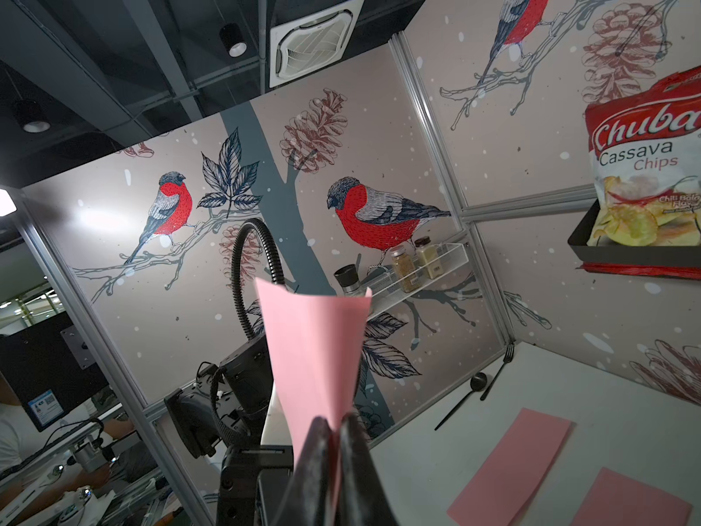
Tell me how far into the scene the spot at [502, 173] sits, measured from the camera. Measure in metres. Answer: ~0.784 meters.
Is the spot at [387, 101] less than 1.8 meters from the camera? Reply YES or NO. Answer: YES.
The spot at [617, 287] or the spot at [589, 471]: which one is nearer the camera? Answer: The spot at [589, 471].
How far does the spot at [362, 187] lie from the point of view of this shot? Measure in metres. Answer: ~0.875 meters.
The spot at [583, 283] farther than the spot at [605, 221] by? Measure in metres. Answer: ~0.249 meters.
